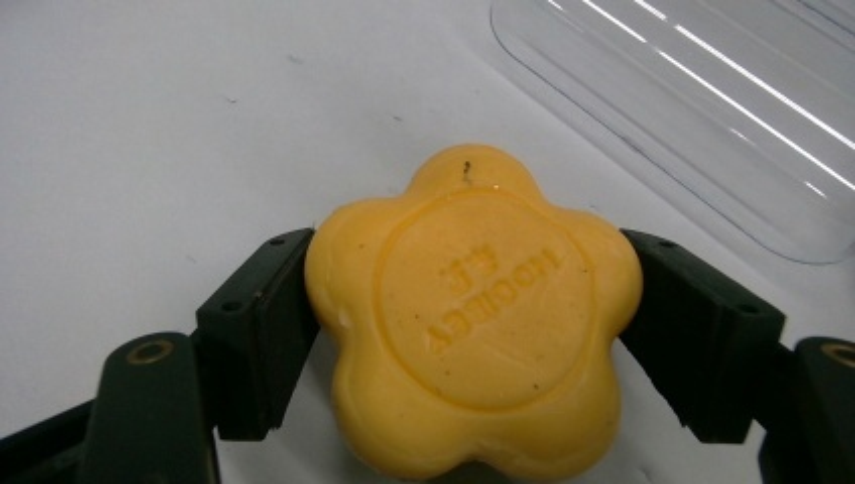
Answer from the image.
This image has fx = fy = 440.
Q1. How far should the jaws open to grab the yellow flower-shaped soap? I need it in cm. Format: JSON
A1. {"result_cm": 5}

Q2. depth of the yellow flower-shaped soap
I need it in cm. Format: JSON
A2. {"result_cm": 7}

